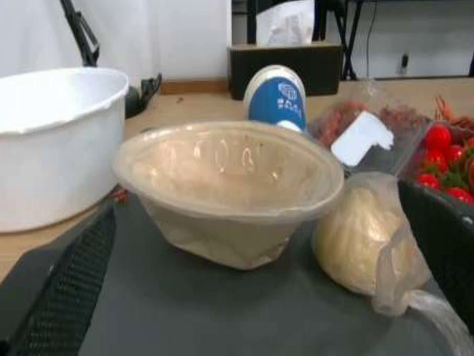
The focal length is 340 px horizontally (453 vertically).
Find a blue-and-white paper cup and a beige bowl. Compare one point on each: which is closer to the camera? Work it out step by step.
Blue-and-white paper cup: pixel (276, 96), depth ~ 42.2 cm
Beige bowl: pixel (226, 185), depth ~ 34.6 cm
Comparison: 34.6 < 42.2
Closer to the camera: beige bowl
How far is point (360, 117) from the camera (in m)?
0.458
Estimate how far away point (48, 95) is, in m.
0.489
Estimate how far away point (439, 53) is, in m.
2.735
